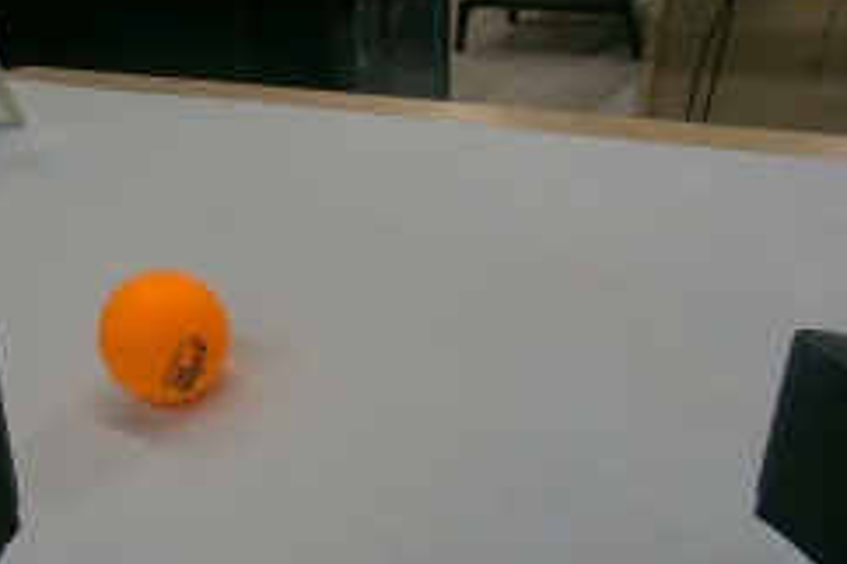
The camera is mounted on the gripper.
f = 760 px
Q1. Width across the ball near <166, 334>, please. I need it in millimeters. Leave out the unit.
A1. 38

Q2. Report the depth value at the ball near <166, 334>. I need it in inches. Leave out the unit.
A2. 8.6

